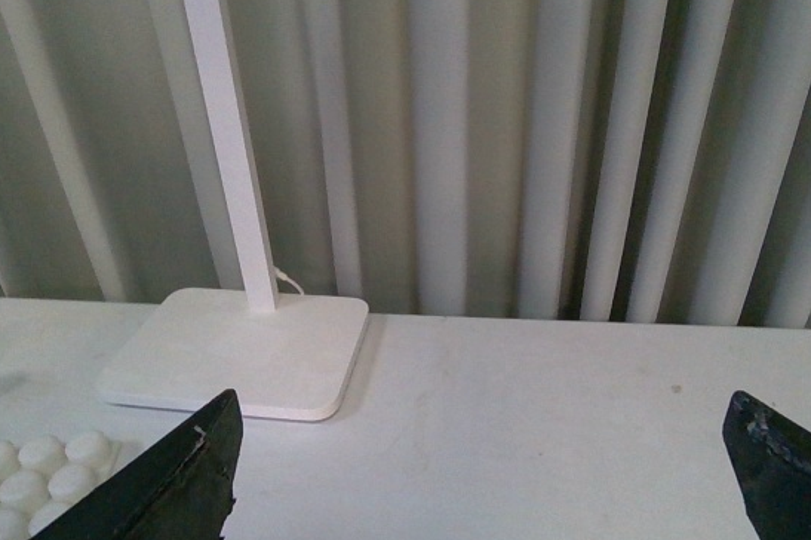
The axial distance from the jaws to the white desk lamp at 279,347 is 0.346m.
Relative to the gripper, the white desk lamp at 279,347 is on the left.
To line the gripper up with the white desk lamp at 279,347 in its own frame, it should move 0.137m to the left and 0.252m down.
